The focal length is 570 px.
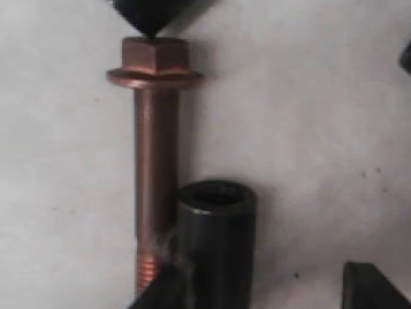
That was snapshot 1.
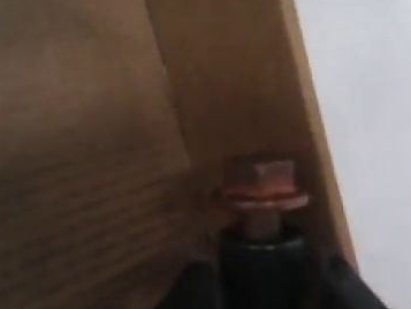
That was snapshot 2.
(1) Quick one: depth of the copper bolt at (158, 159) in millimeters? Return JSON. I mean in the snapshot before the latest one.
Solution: {"value_mm": 127}
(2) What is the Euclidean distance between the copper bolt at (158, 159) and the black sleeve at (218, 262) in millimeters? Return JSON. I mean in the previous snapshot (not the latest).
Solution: {"value_mm": 26}
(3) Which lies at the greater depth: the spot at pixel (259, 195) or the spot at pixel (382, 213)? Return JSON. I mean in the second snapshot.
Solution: {"value": "spot at pixel (382, 213)"}
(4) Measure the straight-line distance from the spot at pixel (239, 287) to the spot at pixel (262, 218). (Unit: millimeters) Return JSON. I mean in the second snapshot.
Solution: {"value_mm": 14}
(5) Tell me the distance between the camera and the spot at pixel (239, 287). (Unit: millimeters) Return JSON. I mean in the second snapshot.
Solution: {"value_mm": 107}
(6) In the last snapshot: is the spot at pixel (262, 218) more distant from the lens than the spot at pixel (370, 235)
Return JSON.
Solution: {"value": false}
